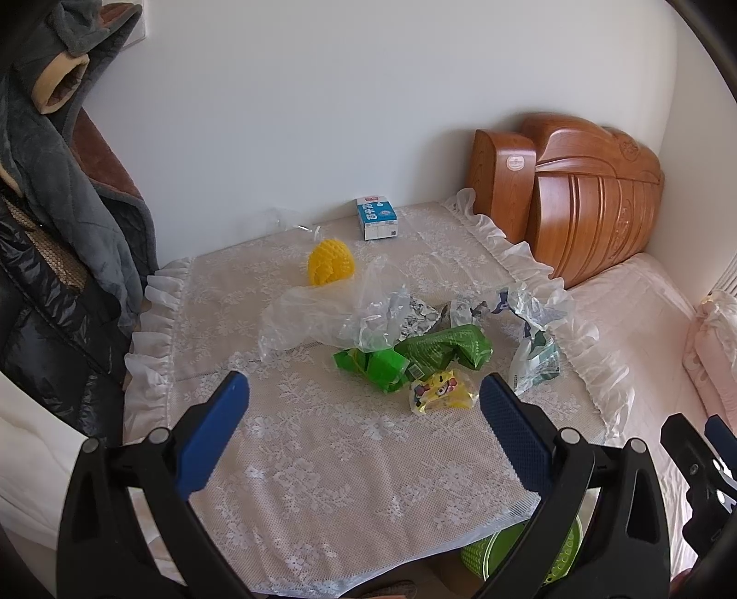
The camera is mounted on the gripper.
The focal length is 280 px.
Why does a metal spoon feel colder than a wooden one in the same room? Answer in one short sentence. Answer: Metal conducts heat away from your hand faster than wood does.
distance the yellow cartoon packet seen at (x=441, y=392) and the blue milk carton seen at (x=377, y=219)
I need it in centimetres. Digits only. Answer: 33.5
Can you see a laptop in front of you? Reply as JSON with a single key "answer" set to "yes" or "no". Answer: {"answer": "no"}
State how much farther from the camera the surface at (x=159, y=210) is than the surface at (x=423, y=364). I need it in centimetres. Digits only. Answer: 10.9
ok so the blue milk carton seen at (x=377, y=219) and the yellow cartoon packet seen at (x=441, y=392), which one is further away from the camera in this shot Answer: blue milk carton
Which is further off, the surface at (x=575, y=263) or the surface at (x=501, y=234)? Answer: surface at (x=575, y=263)
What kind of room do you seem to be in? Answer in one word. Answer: Bedroom
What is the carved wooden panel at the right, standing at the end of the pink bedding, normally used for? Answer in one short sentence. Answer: It is a headboard, used to support your back or head at the end of a bed.
